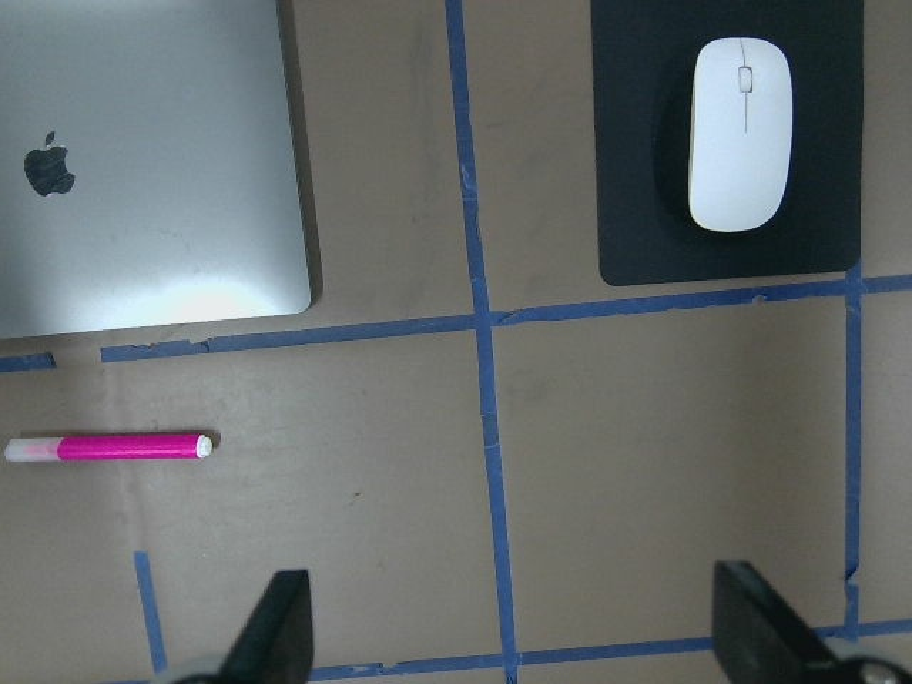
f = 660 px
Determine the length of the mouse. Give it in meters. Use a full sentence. The length of the mouse is about 0.112 meters.
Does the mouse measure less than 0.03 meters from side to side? no
